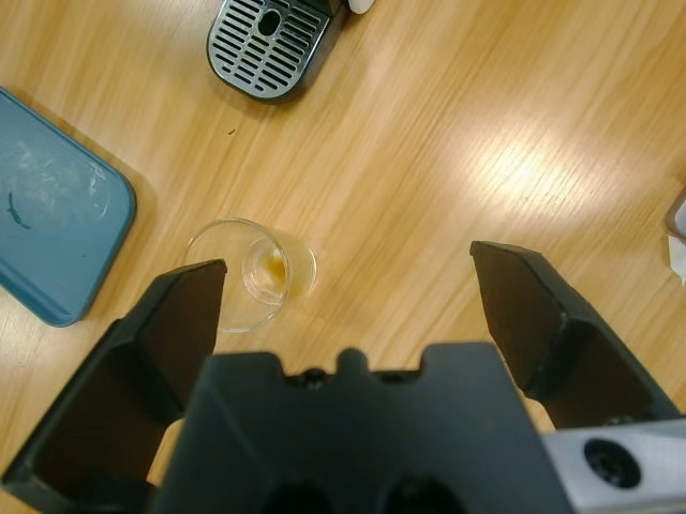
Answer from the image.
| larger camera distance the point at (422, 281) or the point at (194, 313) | The point at (422, 281). |
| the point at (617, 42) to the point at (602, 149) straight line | 0.078 metres. |
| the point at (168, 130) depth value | 0.281 metres. |
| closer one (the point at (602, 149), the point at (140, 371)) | The point at (140, 371). |
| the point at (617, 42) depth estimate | 0.223 metres. |
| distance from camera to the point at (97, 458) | 0.062 metres. |
